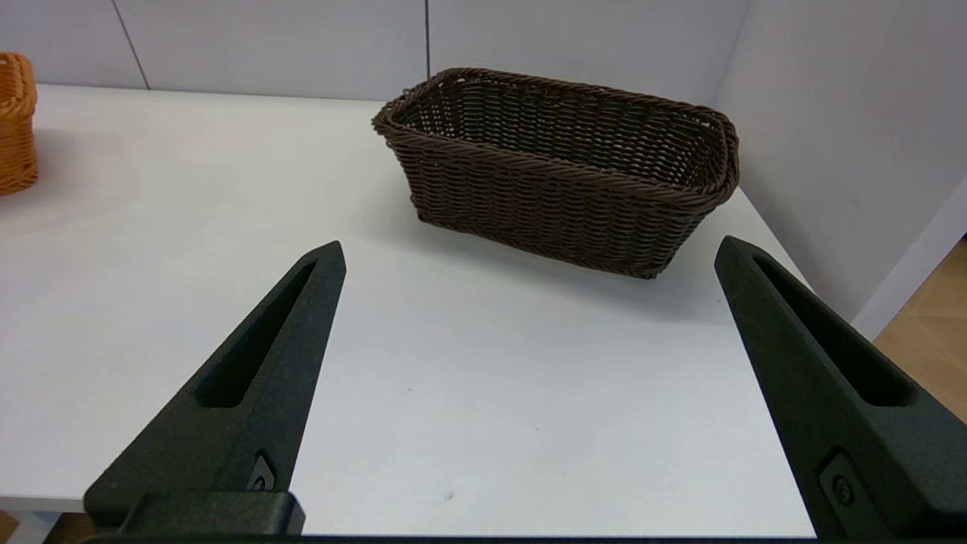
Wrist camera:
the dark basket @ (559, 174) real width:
26 cm
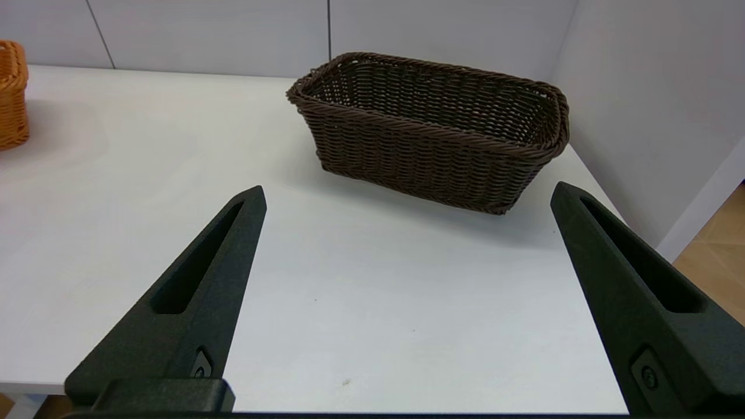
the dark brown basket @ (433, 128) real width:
26 cm
